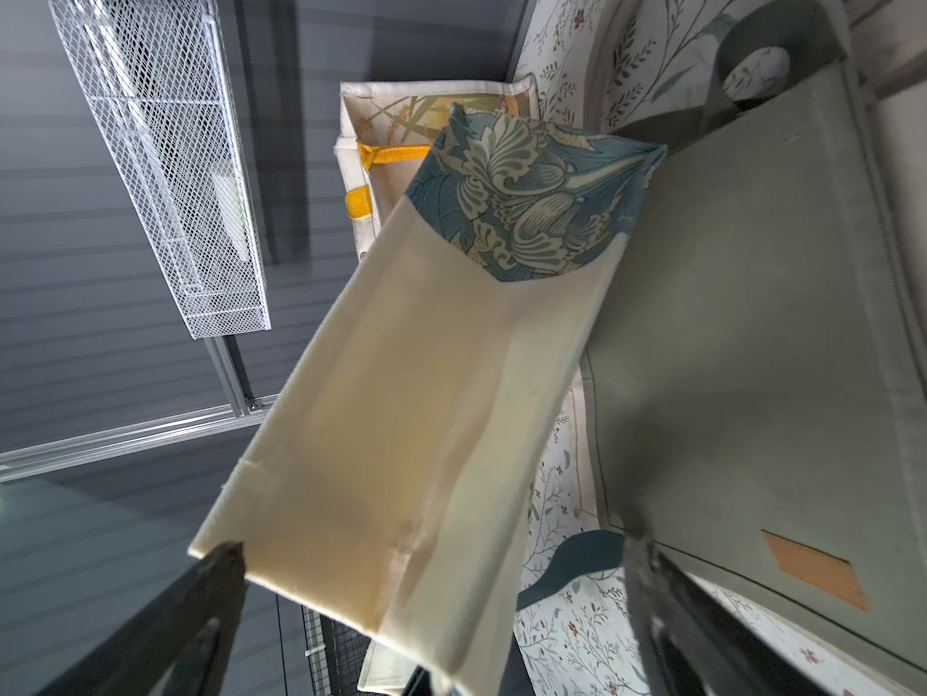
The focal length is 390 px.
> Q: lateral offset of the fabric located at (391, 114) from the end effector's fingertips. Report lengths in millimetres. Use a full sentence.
The lateral move that lines the hand up with the fabric located at (391, 114) is 56 mm to the left.
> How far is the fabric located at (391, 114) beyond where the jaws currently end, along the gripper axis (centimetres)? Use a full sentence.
In the gripper's forward direction, the gap from the tips to the fabric located at (391, 114) measures 42.5 cm.
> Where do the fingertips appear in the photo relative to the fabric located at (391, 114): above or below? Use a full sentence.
The fingertips appear below the fabric located at (391, 114) in the photo.
